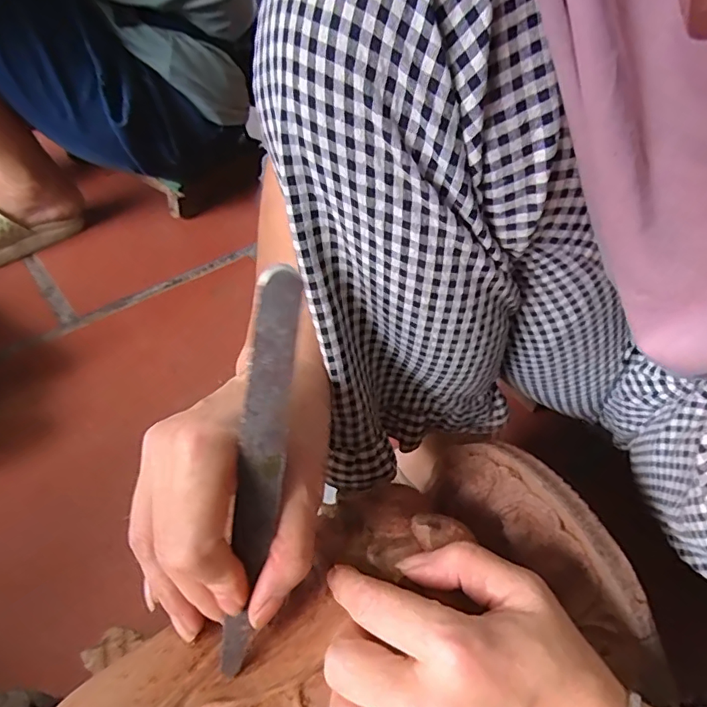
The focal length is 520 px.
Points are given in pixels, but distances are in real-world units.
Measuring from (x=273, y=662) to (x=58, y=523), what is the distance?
34.0 cm

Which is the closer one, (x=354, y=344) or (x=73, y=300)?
(x=354, y=344)

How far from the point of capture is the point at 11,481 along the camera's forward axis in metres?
0.498

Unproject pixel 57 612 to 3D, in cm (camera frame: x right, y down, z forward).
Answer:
(-24.9, 21.8, 43.6)

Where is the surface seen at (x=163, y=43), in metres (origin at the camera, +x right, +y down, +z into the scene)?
(-0.219, -0.359, 0.599)

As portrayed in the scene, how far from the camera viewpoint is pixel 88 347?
608 millimetres

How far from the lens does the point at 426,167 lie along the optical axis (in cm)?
18.7

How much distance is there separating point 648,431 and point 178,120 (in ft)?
2.093

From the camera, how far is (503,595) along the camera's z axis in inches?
8.52

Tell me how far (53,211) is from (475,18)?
2.354ft

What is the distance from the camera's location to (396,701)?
0.189 metres

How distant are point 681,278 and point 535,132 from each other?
7.7 centimetres

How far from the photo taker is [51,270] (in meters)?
0.686

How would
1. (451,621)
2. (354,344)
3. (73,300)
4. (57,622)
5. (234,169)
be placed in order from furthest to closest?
(234,169) → (73,300) → (57,622) → (354,344) → (451,621)

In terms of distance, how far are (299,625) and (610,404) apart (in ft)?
0.912

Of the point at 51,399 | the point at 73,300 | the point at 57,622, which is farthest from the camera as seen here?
the point at 73,300

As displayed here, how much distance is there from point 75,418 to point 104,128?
0.351 meters

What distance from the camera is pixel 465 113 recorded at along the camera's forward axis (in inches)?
6.89

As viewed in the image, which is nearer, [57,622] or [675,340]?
[675,340]

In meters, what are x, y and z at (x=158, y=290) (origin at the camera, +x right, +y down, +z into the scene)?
(-0.259, -0.083, 0.688)

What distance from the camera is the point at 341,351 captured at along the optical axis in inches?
10.34

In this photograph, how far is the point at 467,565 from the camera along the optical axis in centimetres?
22.5
